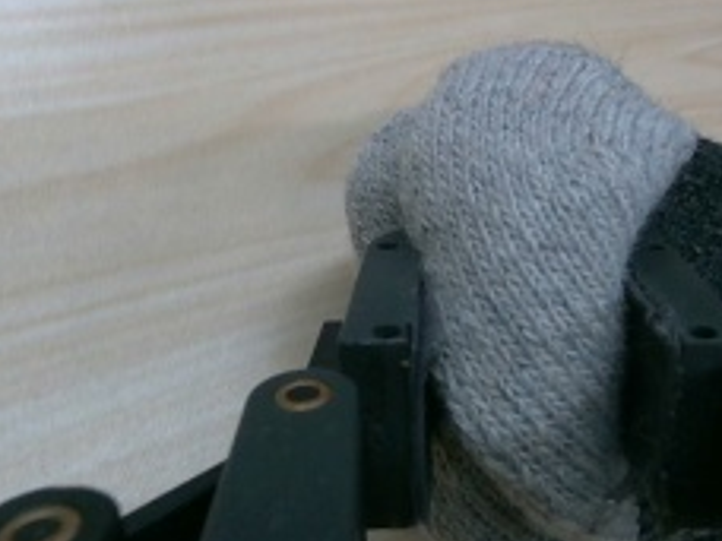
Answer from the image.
Could you estimate how far the point at <261, 406> is from the camera?
(a) 0.04 m
(b) 0.07 m
(c) 0.02 m
=> b
How far is the point at <498, 368> from where the picture was taken?
(a) 0.04 m
(b) 0.08 m
=> b
Find the distance between the point at <647, 314> and the camera.
(a) 0.35 m
(b) 0.08 m
(c) 0.16 m
(d) 0.73 m
=> b
which is deeper the point at <305, 140> or the point at <444, 30>
(a) the point at <444, 30>
(b) the point at <305, 140>
=> a
